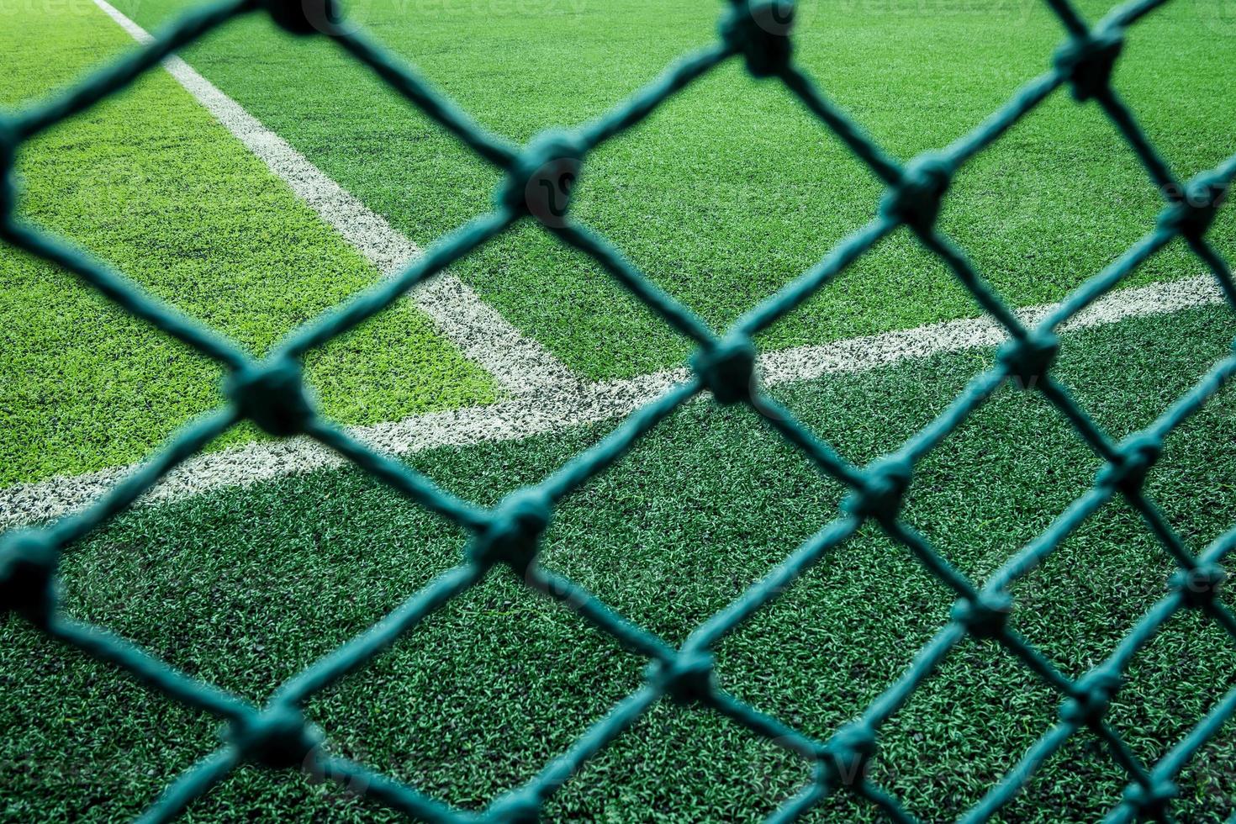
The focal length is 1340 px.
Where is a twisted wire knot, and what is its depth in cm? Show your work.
Pixel: (275, 736)
Endpoints: (223, 734), (321, 739)
Apparent size = √((321 − 223)² + (739 − 734)²) = 98 px
Physical size ≈ 1.2 cm
Depth = focal length × physical size ÷ apparent size = 1340 × 1.2 ÷ 98 = 16.4 cm
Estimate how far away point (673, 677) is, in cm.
18.9
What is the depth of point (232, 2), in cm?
14.4
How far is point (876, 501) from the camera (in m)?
0.198
